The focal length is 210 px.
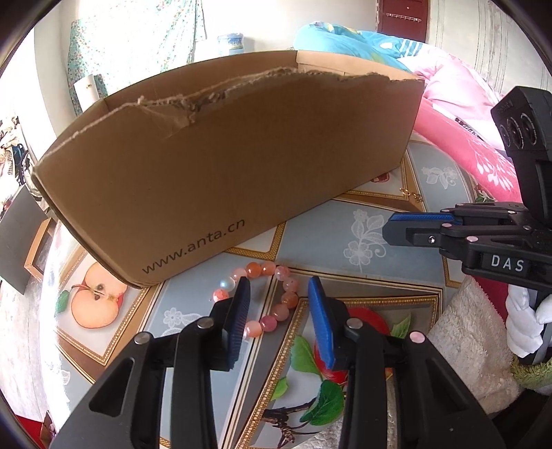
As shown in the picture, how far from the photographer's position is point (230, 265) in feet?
0.481

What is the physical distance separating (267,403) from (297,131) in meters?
0.154

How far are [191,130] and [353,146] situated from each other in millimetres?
120

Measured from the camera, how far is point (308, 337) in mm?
114

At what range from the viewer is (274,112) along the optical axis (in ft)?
0.304

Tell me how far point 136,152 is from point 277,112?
69 mm

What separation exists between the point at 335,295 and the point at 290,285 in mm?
32

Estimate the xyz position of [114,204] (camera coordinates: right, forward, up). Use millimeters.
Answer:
(-76, 79, 14)

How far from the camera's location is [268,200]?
0.140 meters

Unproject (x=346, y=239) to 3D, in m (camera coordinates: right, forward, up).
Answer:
(0.055, 0.159, -0.005)

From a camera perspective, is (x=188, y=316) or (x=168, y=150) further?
(x=188, y=316)

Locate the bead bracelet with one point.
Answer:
[273, 294]

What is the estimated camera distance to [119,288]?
0.431ft

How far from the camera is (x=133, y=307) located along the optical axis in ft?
0.405

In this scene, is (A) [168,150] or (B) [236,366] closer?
(A) [168,150]

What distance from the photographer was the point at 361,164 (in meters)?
0.171

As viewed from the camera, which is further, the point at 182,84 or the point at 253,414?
the point at 182,84

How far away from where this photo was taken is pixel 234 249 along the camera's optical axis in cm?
15.5
